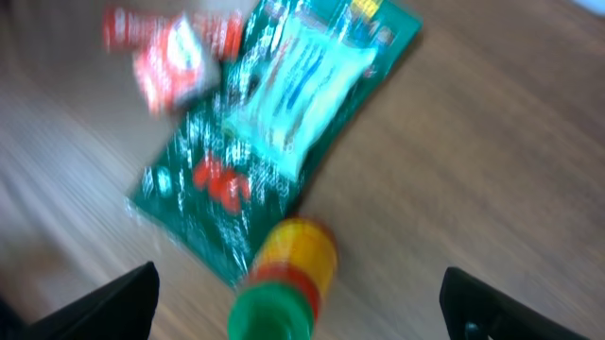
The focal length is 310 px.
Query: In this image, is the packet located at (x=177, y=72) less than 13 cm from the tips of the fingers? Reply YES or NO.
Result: NO.
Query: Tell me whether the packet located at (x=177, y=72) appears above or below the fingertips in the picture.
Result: Above.
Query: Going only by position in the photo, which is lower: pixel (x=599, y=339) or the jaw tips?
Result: Pixel (x=599, y=339).
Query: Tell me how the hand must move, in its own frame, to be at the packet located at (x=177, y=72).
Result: 11.0 cm to the left; 3.7 cm up; 20.9 cm forward.
